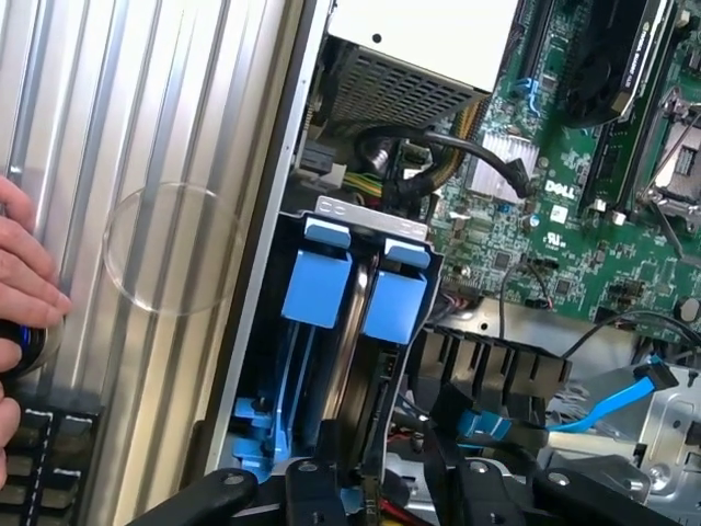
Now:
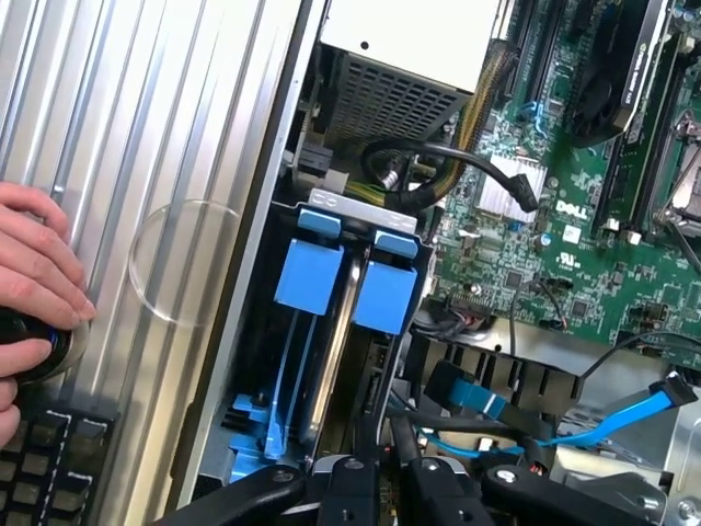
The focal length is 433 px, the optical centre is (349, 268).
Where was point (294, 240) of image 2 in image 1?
[300, 252]
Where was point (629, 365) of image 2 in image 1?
[604, 338]
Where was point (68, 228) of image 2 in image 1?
[32, 213]
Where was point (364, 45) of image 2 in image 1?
[376, 38]
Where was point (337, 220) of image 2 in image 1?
[346, 230]
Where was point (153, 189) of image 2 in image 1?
[125, 170]
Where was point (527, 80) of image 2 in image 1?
[521, 54]
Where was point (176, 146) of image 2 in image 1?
[148, 122]
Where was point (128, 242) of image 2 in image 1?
[101, 229]
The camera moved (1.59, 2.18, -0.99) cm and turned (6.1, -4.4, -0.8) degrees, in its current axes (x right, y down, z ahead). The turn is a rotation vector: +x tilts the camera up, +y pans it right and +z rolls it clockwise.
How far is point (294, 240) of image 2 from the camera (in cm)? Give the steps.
In image 1: (300, 252)
Lens distortion: small
With the camera's turn undone = (300, 252) rotated by (-6.1, 4.4, 0.8) degrees = (333, 298)
Shift in y = 298 - 240 = 58 px
Pixels from centre = 298 - 268 = 30 px
Depth = (focal length × move down - pixels from centre × move ahead) / shift = (433 × 2.18 - 30 × (-0.99)) / 58 = (943.94 - (-29.7)) / 58 = 973.64 / 58 = 16.8 cm
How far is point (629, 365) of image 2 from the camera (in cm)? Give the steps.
In image 1: (604, 338)
Lens distortion: small
With the camera's turn undone = (604, 338) rotated by (-6.1, 4.4, 0.8) degrees = (657, 395)
Shift in y = 395 - 365 = 30 px
Pixels from centre = 395 - 268 = 127 px
Depth = (focal length × move down - pixels from centre × move ahead) / shift = (433 × 2.18 - 127 × (-0.99)) / 30 = (943.94 - (-125.73)) / 30 = 1069.67 / 30 = 35.7 cm
